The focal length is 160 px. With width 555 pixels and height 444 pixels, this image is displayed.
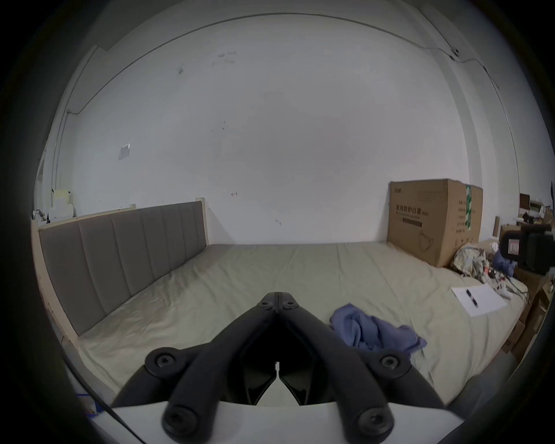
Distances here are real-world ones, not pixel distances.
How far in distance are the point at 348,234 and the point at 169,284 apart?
1215 mm

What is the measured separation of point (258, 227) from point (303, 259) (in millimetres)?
466

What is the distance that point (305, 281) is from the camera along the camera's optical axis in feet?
2.17

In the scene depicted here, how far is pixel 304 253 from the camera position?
100.1cm

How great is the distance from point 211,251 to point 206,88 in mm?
1425

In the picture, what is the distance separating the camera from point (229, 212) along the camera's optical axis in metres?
1.24

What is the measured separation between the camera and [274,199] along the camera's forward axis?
3.934ft

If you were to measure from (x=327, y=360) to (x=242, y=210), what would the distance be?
4.019ft

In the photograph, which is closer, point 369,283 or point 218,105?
point 369,283

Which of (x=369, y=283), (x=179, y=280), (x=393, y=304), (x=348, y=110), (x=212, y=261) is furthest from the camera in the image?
(x=348, y=110)

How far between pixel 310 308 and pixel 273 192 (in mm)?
874

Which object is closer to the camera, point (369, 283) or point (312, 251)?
point (369, 283)

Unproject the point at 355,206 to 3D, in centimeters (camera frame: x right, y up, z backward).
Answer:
(59.9, 12.4, -117.0)

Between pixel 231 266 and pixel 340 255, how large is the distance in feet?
2.10

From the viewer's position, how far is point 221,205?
123.1 cm

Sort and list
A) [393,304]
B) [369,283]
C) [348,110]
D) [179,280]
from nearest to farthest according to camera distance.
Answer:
[393,304] < [369,283] < [179,280] < [348,110]

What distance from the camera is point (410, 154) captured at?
102.9cm

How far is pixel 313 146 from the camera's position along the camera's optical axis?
1.11 meters

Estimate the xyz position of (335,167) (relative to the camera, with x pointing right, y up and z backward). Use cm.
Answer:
(42.8, 41.2, -112.8)

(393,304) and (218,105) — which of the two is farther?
(218,105)

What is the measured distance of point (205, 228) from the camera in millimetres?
1242

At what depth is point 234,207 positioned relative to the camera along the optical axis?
1228 millimetres

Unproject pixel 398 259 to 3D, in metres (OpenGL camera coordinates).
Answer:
(0.716, -0.220, -0.787)
